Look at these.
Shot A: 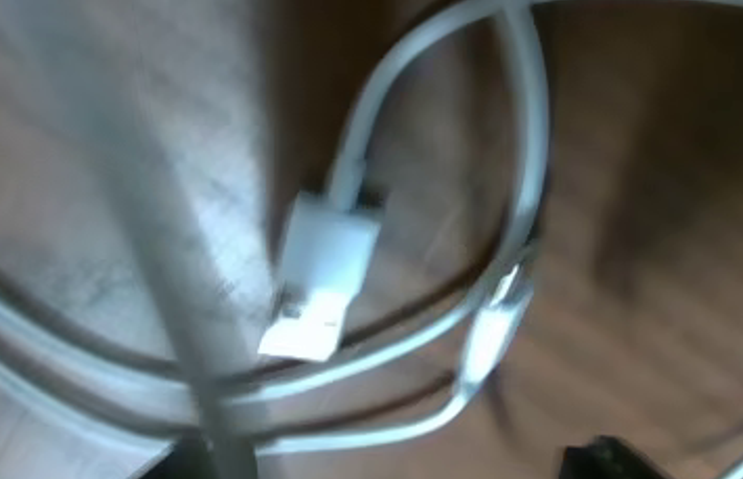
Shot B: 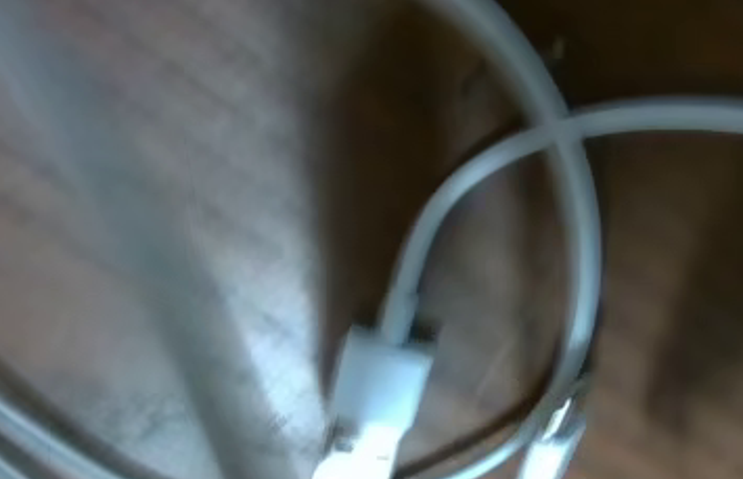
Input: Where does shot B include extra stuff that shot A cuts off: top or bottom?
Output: top
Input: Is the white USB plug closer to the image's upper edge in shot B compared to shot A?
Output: no
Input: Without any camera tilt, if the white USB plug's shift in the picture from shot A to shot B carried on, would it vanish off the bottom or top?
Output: bottom
